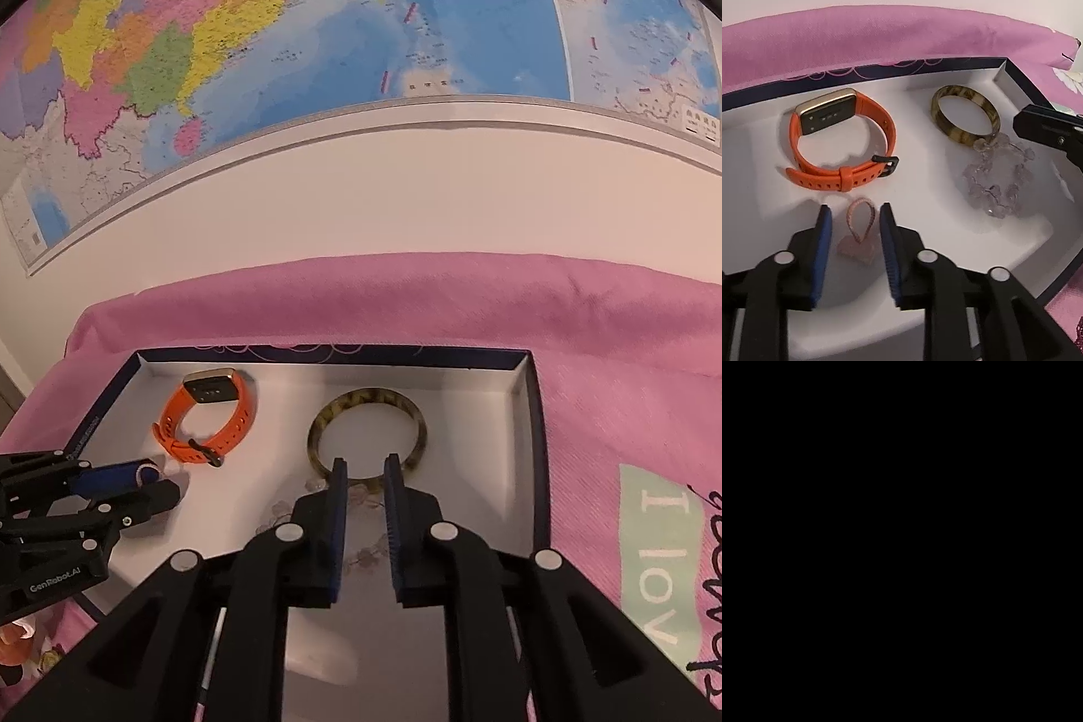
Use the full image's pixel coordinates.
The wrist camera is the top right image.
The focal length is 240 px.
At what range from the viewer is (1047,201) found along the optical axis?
0.174 metres

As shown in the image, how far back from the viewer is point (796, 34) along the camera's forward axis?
17.1 centimetres

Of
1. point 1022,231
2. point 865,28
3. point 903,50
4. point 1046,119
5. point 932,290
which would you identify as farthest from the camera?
point 903,50

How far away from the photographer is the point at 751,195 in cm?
12.1

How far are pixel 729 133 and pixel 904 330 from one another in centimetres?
16.5

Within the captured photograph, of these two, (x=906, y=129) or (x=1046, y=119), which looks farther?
(x=906, y=129)

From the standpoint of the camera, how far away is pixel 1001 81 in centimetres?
23.0

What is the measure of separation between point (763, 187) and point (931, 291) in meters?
0.111

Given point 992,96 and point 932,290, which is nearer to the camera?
point 932,290

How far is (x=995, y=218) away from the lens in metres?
0.155

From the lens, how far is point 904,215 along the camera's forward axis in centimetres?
14.1

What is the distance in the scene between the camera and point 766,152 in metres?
0.135

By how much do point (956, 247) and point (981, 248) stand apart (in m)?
0.018

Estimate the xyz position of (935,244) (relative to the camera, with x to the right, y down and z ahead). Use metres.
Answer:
(0.020, 0.038, 0.138)

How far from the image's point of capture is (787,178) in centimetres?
13.3

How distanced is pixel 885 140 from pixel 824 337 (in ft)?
0.414

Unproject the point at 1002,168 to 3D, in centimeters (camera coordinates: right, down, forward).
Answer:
(7.5, -0.7, 17.1)
